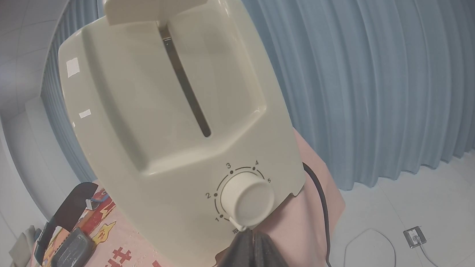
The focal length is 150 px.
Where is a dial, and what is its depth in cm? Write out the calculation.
Pixel: (245, 201)
Opposite edges: (228, 215), (266, 181)
Size in the image = sqrt((266 - 228)^2 + (215 - 181)^2) = 51 px
True size ≈ 2.7 cm
Depth = focal length * true size / size in the image = 150 * 2.7 / 51 = 7.9 cm
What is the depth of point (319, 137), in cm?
85.3
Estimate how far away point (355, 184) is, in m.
0.982
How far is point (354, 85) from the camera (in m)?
0.668
